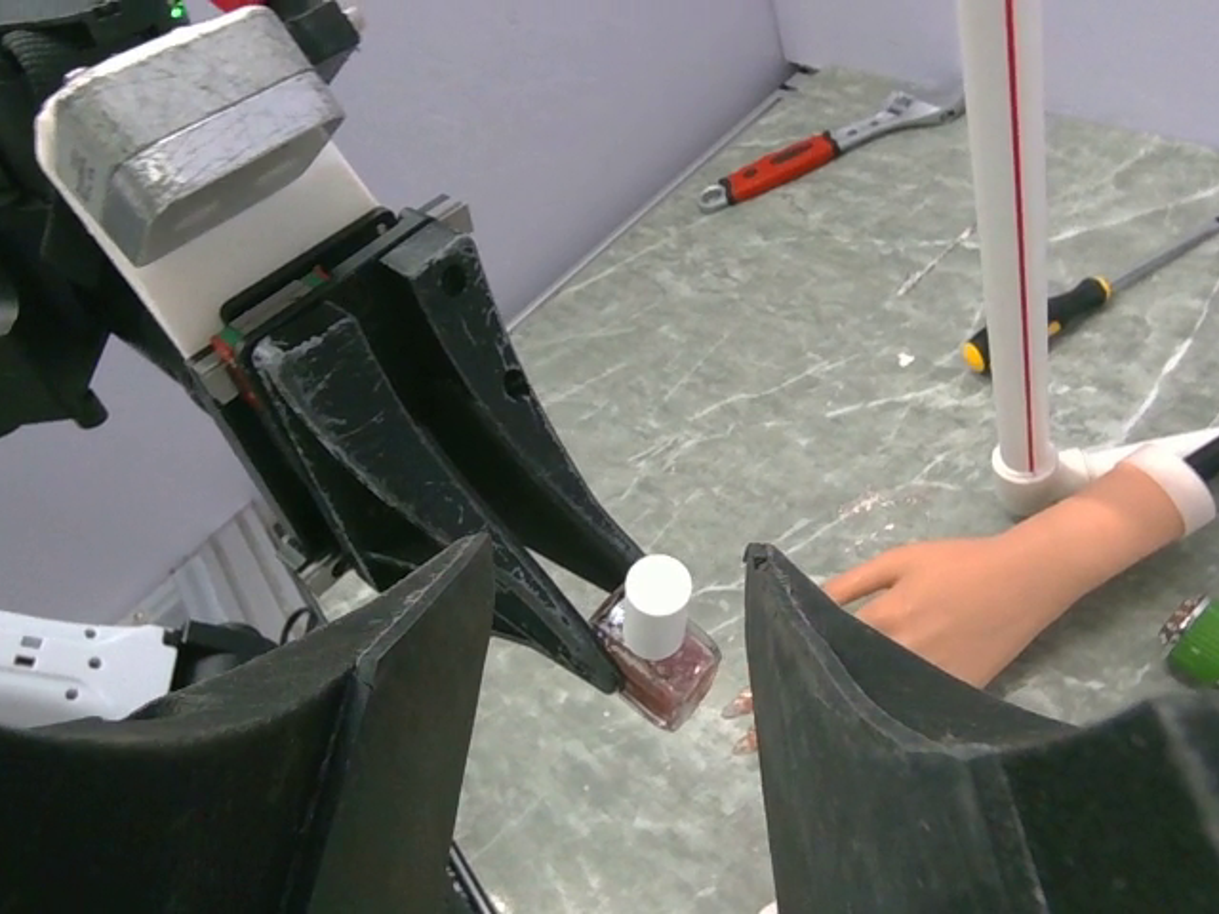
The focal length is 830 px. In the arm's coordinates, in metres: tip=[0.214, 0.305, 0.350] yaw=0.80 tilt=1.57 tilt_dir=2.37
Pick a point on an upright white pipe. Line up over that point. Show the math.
Upright white pipe: at (1010, 229)
Where the gripper would land: below the picture
Error right in the picture ~ 0.111 m
Error up in the picture ~ 0.189 m
Picture right, in the arm's axes = (cos(yaw), sin(yaw)) = (cos(0.80), sin(0.80)) = (0.697, 0.717)
Picture up, in the arm's axes = (-sin(yaw), cos(yaw)) = (-0.717, 0.697)
Move = error right * picture right + error up * picture up = 0.111 * (0.697, 0.717) + 0.189 * (-0.717, 0.697) = (-0.058, 0.211) m
Target = tip + move = (0.214, 0.305) + (-0.058, 0.211) = (0.156, 0.516) m
Distance to move = sqrt((-0.058)**2 + 0.211**2) = 0.219 m
Lined up to begin with (within 0.02 m)? 0.219 >= 0.02, so no
